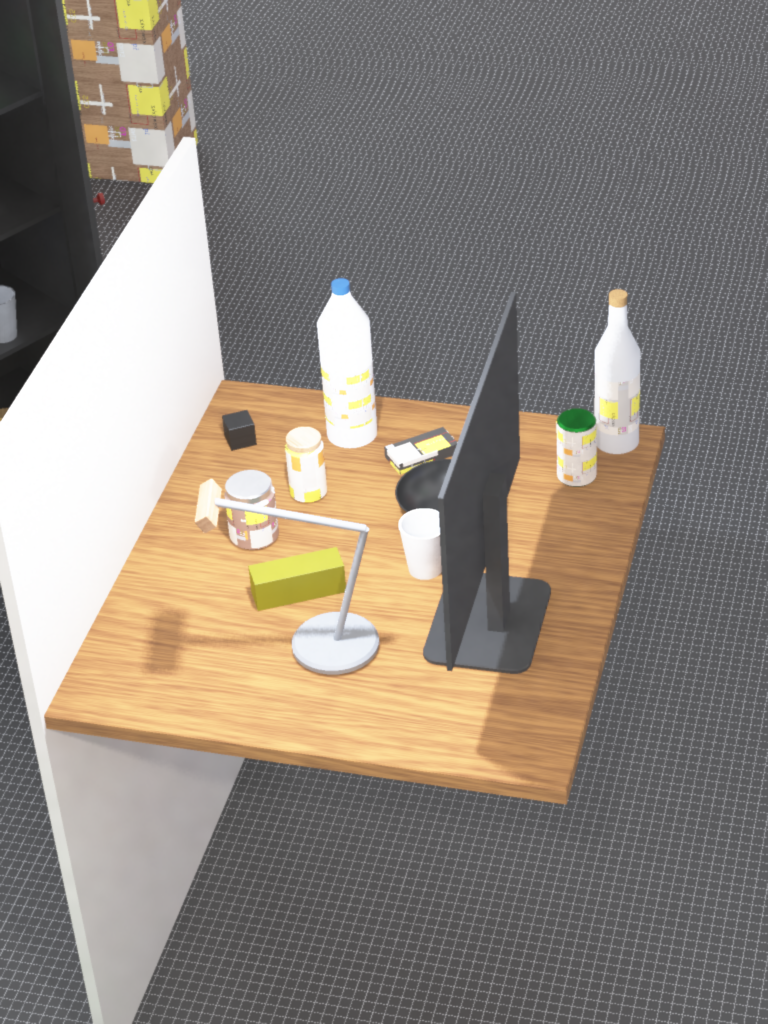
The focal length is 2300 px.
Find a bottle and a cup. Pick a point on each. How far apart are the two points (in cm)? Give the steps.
Bottle: pixel (347, 369), depth ~ 389.4 cm
Cup: pixel (421, 543), depth ~ 364.9 cm
Offset in the image plane ~ 31.6 cm
Depth offset = 389.4 - 364.9 = 24.5 cm
Straight-line distance = sqrt(offset in the image plane**2 + depth offset**2) = sqrt(31.6**2 + 24.5**2) = 40.0 cm
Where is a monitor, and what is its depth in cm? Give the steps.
Position in the image: (484, 531)
Edge pixels: (482, 669), (516, 318)
Size in pixels = sqrt((516 - 482)**2 + (669 - 318)**2) = 353 px
True size ~ 54.6 cm
Distance from the camera = focal length * true size / size in pixels = 2300 * 54.6 / 353 = 355.8 cm
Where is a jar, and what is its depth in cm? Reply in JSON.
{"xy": [248, 524], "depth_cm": 375.2}
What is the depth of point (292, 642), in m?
3.587
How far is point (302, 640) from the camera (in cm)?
358.4
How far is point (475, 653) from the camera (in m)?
3.549
